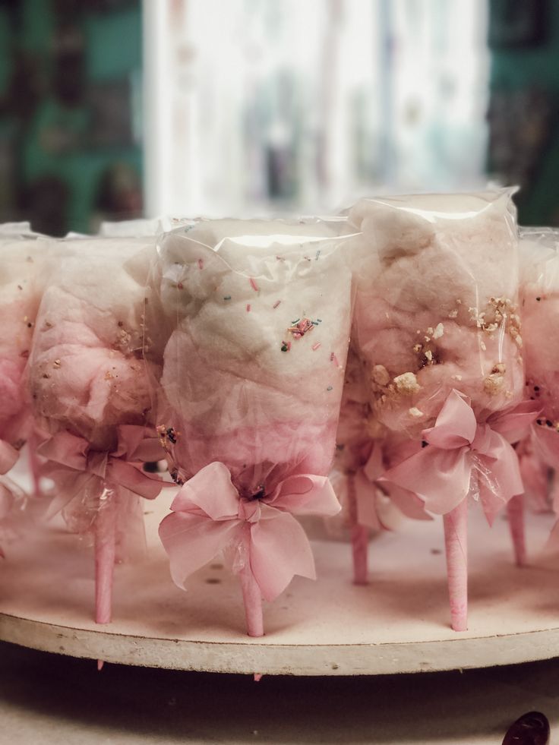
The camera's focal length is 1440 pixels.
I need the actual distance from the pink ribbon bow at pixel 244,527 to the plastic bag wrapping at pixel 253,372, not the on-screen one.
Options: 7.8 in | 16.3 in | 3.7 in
3.7 in
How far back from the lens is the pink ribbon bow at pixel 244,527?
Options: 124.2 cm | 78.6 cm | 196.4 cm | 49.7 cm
78.6 cm
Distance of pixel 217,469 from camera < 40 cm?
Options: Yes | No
No
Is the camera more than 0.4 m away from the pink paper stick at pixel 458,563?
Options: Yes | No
Yes
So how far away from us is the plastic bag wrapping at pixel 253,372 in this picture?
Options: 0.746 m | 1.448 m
0.746 m
